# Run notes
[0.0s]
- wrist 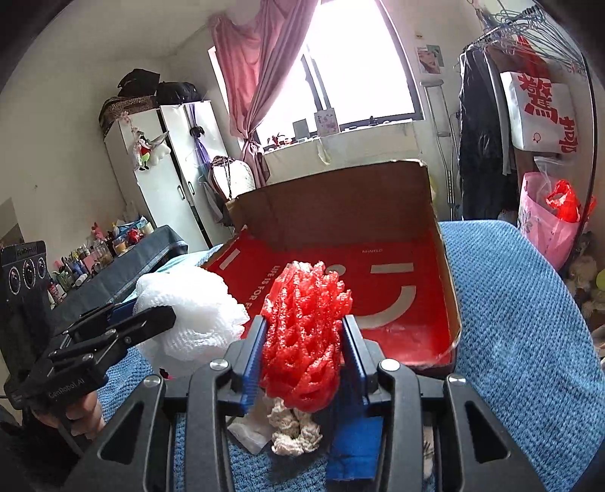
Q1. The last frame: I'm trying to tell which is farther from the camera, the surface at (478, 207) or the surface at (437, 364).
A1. surface at (478, 207)

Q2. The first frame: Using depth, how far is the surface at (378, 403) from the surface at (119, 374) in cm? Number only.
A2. 41.7

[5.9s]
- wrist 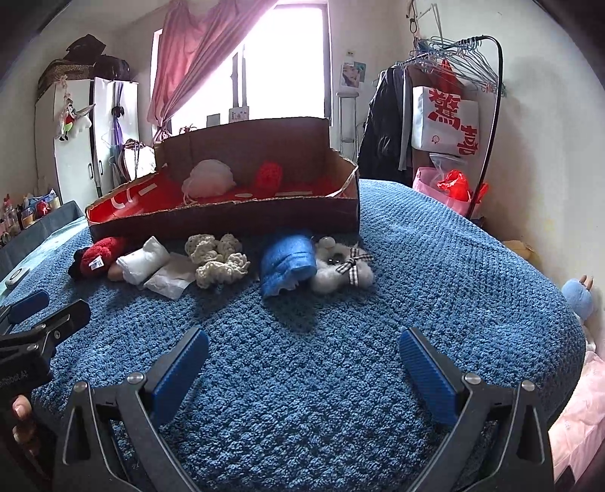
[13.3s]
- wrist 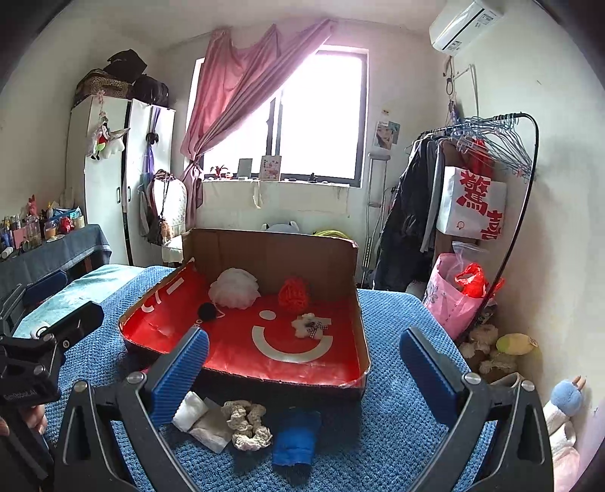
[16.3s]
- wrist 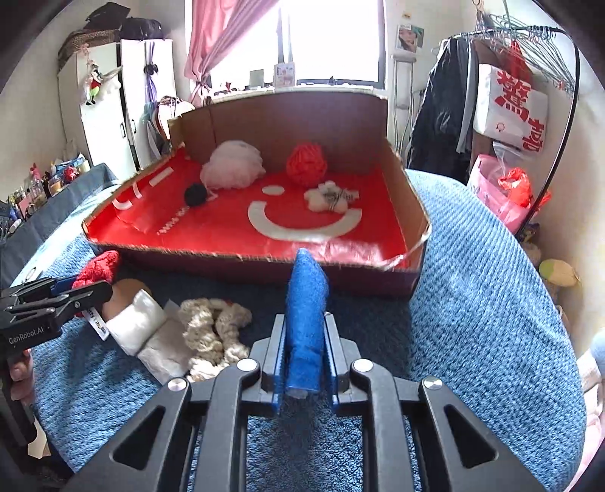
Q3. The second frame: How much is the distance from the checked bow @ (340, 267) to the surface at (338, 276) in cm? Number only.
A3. 0.9

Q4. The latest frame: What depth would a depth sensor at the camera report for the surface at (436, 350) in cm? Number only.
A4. 13.5

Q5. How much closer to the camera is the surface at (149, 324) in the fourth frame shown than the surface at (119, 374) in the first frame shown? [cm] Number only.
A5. 12.2

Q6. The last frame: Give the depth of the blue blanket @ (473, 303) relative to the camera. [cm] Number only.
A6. 15.8

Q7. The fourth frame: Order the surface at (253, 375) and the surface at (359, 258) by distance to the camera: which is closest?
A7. surface at (253, 375)

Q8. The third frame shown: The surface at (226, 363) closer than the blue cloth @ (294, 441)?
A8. No

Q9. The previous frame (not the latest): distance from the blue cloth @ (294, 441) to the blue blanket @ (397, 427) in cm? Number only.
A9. 12.6

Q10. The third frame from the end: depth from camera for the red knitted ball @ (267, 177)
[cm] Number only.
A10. 37.5

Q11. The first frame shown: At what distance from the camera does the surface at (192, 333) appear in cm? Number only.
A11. 14.0

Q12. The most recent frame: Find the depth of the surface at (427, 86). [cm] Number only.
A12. 73.5

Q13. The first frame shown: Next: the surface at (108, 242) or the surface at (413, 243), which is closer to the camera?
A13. surface at (413, 243)

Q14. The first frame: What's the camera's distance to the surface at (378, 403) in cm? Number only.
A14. 6.2

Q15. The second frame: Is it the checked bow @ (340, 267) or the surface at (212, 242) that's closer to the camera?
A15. checked bow @ (340, 267)

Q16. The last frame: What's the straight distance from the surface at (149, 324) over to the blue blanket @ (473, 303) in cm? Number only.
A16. 26.3

